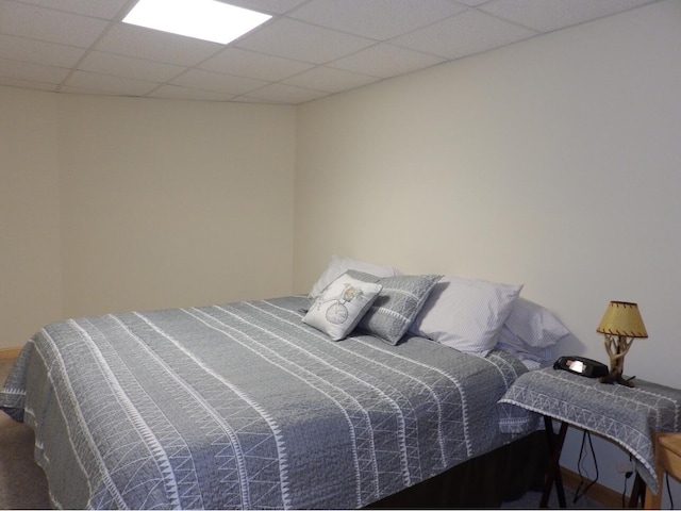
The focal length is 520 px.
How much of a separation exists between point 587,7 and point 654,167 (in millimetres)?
744

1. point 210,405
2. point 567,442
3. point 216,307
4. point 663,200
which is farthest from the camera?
point 216,307

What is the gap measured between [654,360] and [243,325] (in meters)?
2.01

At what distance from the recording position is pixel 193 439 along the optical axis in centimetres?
158

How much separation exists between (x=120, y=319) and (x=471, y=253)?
2.04 metres

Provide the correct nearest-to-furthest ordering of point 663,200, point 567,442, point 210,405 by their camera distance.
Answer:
1. point 210,405
2. point 663,200
3. point 567,442

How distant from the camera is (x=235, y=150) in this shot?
4.65m

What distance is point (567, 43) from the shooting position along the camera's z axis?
2516mm

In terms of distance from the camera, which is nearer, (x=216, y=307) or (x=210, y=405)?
(x=210, y=405)

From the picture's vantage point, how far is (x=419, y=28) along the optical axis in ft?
8.23

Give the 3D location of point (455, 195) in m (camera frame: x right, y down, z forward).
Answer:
(0.70, -0.36, 3.15)

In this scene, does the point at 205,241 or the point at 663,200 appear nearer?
the point at 663,200

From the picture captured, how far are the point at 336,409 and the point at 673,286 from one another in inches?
59.5

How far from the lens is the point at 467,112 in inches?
120

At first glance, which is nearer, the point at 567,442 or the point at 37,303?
the point at 567,442

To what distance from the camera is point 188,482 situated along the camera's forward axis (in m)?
1.49

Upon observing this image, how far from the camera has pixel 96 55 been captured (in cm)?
305

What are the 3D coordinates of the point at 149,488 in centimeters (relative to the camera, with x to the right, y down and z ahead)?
(-53, 64, 144)

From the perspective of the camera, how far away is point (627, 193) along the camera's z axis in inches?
91.8

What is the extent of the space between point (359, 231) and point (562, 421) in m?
2.25

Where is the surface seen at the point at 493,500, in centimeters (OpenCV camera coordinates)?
(67, 108, 230)

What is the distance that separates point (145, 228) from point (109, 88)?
114cm

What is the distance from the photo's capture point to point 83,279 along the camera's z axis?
14.1ft
